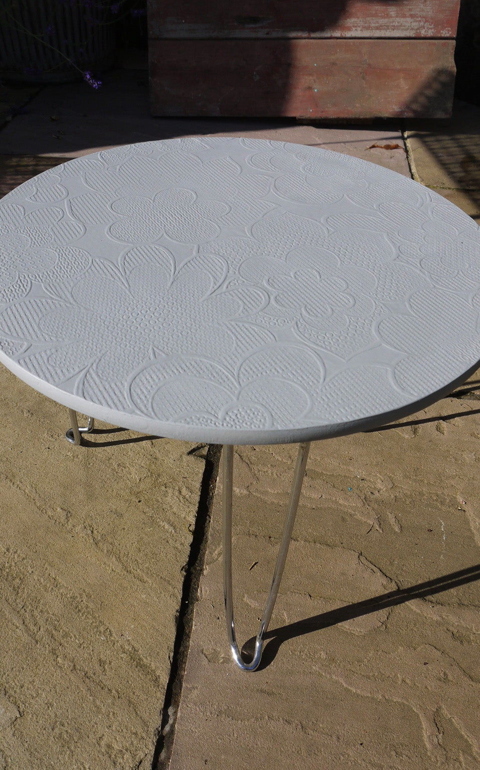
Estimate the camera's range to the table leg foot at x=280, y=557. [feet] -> 3.8 feet.
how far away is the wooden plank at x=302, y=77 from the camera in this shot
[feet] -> 6.7 feet.
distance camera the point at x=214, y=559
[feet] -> 4.1 feet.
